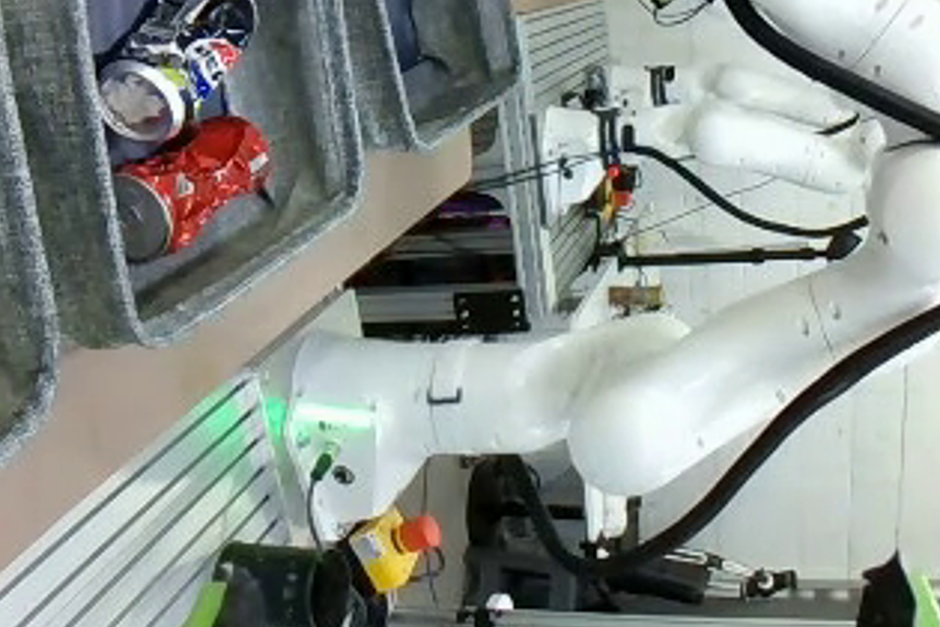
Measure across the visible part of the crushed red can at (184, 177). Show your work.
Actual size ~ 4.2 cm
Edge pixels: (170, 151), (207, 219)
Size in the image = sqrt((207 - 170)**2 + (219 - 151)**2) = 77 px
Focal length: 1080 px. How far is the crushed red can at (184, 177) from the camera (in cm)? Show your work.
Distance = focal length * actual size / size in the image = 1080 * 4.2 / 77 = 58.9 cm
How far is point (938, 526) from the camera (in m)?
4.054
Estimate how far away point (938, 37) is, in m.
0.784
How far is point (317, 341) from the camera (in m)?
1.082
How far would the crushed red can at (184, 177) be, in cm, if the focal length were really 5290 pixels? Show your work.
Distance = focal length * actual size / size in the image = 5290 * 4.2 / 77 = 288.5 cm
